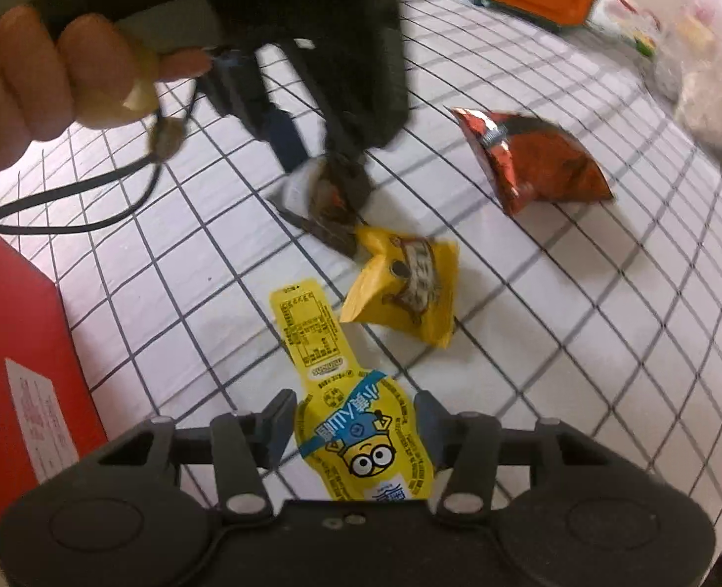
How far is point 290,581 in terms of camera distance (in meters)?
0.038

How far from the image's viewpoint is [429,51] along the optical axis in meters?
0.302

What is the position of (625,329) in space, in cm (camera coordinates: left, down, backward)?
(-16.3, 2.0, -18.3)

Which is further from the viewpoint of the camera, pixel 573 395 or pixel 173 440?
pixel 573 395

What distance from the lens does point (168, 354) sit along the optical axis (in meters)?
0.178

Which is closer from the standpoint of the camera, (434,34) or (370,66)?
(370,66)

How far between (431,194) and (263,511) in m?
0.205

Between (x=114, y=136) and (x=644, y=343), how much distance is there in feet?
1.466

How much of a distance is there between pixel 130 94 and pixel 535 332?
20.6cm

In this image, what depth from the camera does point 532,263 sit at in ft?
0.660

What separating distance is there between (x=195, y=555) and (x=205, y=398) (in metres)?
0.141

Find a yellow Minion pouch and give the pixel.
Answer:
[364,435]

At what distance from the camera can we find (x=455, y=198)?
220mm

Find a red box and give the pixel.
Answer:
[22,371]

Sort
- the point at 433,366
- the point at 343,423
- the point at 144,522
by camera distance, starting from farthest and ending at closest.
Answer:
the point at 433,366, the point at 343,423, the point at 144,522

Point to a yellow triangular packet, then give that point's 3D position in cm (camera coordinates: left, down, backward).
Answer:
(404, 287), at (-2.1, -0.3, -17.1)

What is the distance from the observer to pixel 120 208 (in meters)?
0.222

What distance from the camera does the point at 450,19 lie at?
343 mm

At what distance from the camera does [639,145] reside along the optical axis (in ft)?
0.851

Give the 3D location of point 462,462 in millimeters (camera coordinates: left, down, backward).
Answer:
(-21, 35, -68)
